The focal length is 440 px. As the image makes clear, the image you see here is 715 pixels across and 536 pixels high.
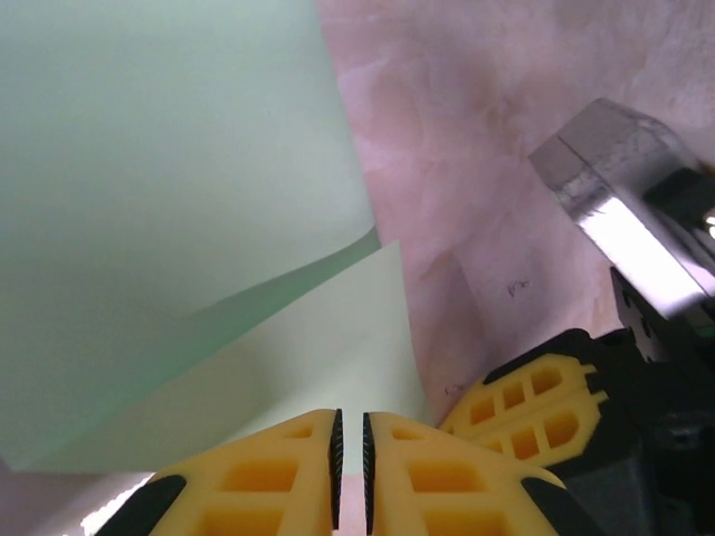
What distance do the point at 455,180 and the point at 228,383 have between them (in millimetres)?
100

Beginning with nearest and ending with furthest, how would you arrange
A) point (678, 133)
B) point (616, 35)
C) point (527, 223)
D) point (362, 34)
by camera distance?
1. point (678, 133)
2. point (362, 34)
3. point (527, 223)
4. point (616, 35)

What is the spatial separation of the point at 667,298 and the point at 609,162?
0.033 m

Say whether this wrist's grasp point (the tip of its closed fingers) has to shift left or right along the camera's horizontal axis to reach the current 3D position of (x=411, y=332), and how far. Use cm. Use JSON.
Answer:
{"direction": "right", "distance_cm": 1.9}

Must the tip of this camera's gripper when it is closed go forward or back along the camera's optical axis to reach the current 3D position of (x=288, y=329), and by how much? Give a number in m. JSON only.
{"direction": "forward", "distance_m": 0.023}

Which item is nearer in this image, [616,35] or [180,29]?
[180,29]

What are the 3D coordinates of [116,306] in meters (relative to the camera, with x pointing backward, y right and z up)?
(-0.092, -0.049, -0.007)

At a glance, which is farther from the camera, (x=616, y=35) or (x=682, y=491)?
(x=616, y=35)

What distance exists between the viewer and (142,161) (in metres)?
0.093

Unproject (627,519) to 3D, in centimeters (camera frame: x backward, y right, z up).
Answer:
(-10.4, 6.7, -6.0)

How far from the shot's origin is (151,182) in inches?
3.72

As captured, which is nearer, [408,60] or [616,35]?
[408,60]

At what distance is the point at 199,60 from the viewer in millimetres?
99

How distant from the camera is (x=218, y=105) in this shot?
0.334 feet

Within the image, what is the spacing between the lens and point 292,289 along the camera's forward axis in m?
0.117

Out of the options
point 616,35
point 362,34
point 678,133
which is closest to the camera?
point 678,133

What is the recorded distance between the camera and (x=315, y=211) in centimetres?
12.0

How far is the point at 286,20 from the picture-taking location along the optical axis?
11.1 centimetres

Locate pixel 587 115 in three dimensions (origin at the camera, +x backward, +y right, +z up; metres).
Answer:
(-0.107, 0.058, 0.038)

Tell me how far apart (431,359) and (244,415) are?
0.069 meters

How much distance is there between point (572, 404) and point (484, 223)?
70mm

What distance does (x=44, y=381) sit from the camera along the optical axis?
0.279 ft

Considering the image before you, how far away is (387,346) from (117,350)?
0.252 feet

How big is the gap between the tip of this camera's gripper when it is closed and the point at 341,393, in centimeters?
3.5

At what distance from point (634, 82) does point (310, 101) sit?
0.210m

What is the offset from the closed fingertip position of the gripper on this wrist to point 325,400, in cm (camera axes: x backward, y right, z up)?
(-3.2, -0.8, -0.3)

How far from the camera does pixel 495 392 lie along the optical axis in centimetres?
14.8
